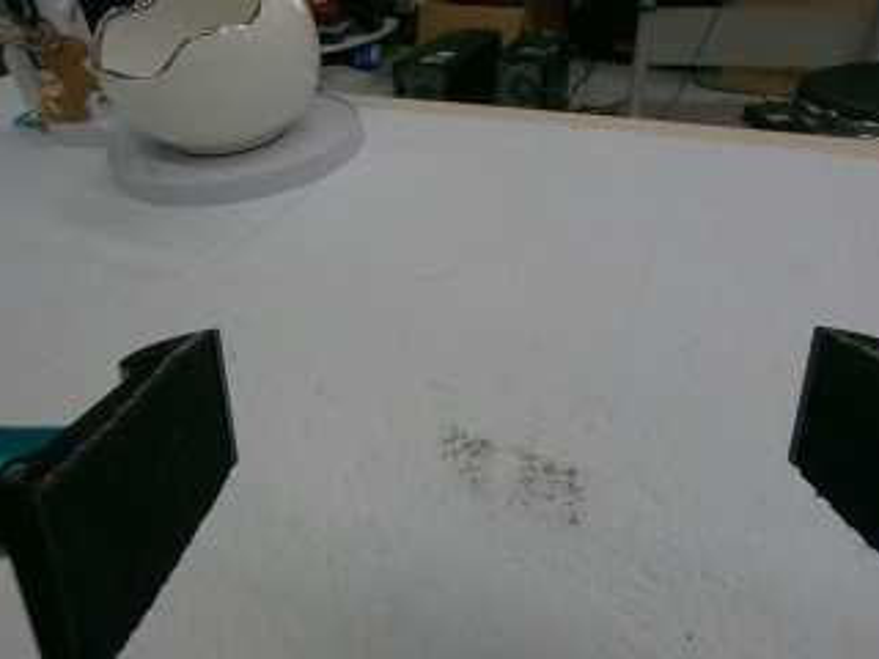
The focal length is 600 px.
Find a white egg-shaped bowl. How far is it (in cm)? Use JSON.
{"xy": [207, 64], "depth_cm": 31.8}
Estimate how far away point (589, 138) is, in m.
0.397
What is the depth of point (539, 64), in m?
1.612
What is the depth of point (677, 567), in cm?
16.5
